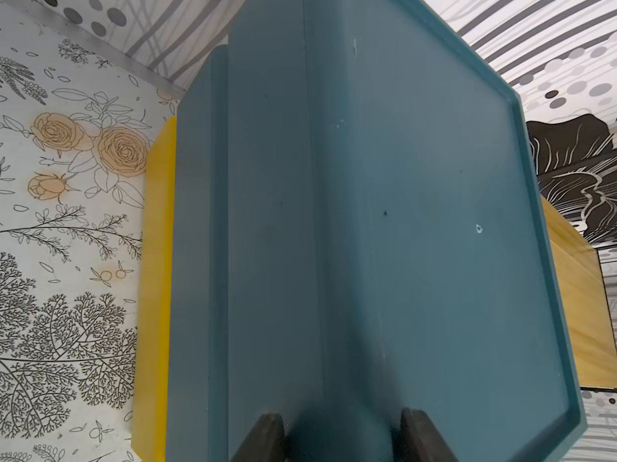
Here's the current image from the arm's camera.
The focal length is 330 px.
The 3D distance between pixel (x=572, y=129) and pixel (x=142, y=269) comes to 43.6 centimetres.
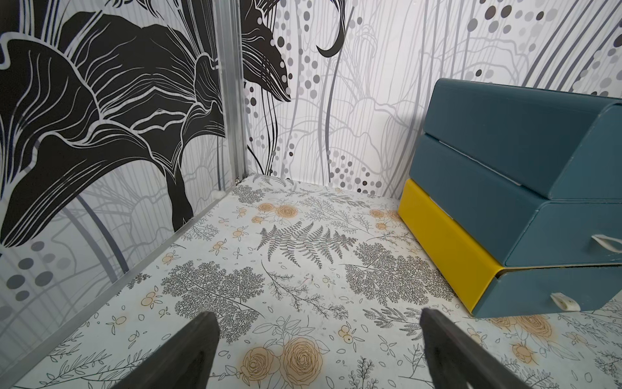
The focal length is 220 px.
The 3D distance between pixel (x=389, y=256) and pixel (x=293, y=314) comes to 17.0 centimetres.
